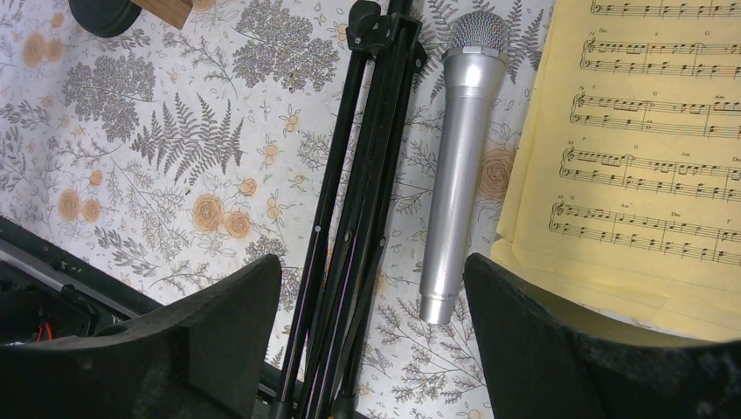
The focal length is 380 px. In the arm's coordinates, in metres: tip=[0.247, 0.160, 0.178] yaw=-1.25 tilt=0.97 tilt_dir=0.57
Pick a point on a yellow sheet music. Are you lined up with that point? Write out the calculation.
Yellow sheet music: at (619, 229)
Going straight down, the gripper lands at: (438, 247)
Offset right in the picture ~ 0.126 m
Offset up in the picture ~ 0.014 m
Picture right, in the arm's axes = (cos(yaw), sin(yaw)) = (cos(-1.25), sin(-1.25)) = (0.315, -0.949)
Picture up, in the arm's axes = (-sin(yaw), cos(yaw)) = (0.949, 0.315)
Move = offset right * picture right + offset up * picture up = 0.126 * (0.315, -0.949) + 0.014 * (0.949, 0.315) = (0.053, -0.115) m
New position = tip + move = (0.247, 0.160) + (0.053, -0.115) = (0.300, 0.045) m
Length of the move = sqrt(0.053**2 + (-0.115)**2) = 0.127 m
Lined up (within 0.02 m)? 0.127 >= 0.02, so no
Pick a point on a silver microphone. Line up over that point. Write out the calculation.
Silver microphone: at (474, 57)
Going straight down, the gripper lands at: (438, 247)
Offset right in the picture ~ 0.031 m
Offset up in the picture ~ 0.134 m
Picture right, in the arm's axes = (cos(yaw), sin(yaw)) = (cos(-1.25), sin(-1.25)) = (0.315, -0.949)
Picture up, in the arm's axes = (-sin(yaw), cos(yaw)) = (0.949, 0.315)
Move = offset right * picture right + offset up * picture up = 0.031 * (0.315, -0.949) + 0.134 * (0.949, 0.315) = (0.137, 0.013) m
New position = tip + move = (0.247, 0.160) + (0.137, 0.013) = (0.384, 0.173) m
Length of the move = sqrt(0.137**2 + 0.013**2) = 0.138 m
Already lined up (within 0.02 m)? 0.138 >= 0.02, so no
